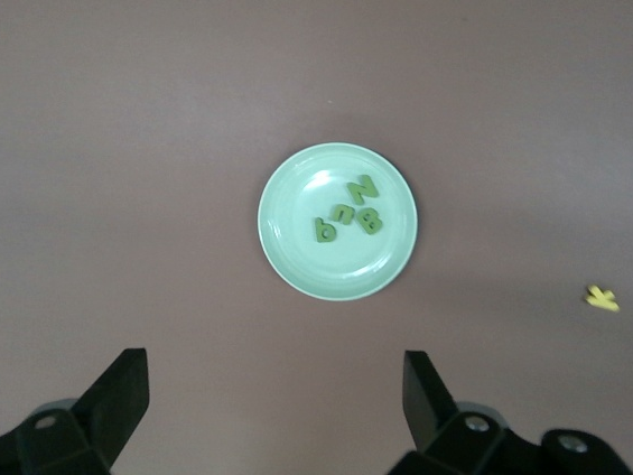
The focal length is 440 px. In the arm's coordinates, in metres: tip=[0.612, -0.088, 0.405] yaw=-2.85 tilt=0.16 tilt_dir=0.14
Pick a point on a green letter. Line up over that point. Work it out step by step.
Green letter: pixel (325, 231)
Going straight down, the gripper lands at: (345, 237)
Gap right in the picture ≈ -0.026 m
Gap up in the picture ≈ 0.009 m
Picture right, in the arm's axes = (cos(yaw), sin(yaw)) = (cos(-2.85), sin(-2.85)) = (-0.958, -0.287)
Picture up, in the arm's axes = (-sin(yaw), cos(yaw)) = (0.287, -0.958)
Move = gap right * picture right + gap up * picture up = -0.026 * (-0.958, -0.287) + 0.009 * (0.287, -0.958) = (0.027, -0.001) m
Target = tip + move = (0.612, -0.088) + (0.027, -0.001) = (0.639, -0.089) m
Length of the move = sqrt(0.027^2 + (-0.001)^2) = 0.027 m
Already lined up (within 0.02 m)? 0.027 >= 0.02, so no
